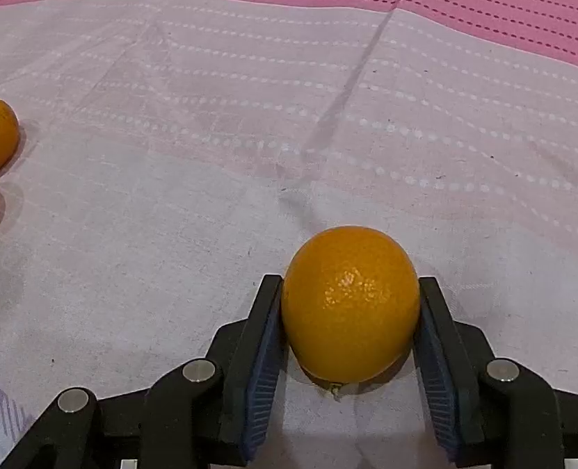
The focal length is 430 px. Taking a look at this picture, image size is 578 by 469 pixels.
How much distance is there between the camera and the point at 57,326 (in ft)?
0.43

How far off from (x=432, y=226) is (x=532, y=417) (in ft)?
0.27

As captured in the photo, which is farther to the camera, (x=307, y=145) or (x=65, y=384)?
(x=307, y=145)

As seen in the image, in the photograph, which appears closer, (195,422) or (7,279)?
(195,422)

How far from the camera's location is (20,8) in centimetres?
29.5

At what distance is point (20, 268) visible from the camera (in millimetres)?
145

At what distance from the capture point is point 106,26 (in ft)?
0.79

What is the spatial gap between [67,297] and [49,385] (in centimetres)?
3.2

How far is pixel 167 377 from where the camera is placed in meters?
0.08

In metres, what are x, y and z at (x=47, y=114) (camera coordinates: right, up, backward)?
(-0.130, 0.058, -0.195)

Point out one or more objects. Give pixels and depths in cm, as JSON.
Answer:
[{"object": "cloth", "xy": [490, 140], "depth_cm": 15.4}]

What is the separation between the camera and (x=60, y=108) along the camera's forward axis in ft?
0.64

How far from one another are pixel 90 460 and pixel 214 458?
0.02m

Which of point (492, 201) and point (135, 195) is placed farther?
point (135, 195)

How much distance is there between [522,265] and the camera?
12.4 cm

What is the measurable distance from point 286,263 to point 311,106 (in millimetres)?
74

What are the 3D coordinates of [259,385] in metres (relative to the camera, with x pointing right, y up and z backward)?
(-0.007, -0.031, -0.085)

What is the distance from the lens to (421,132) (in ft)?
0.52
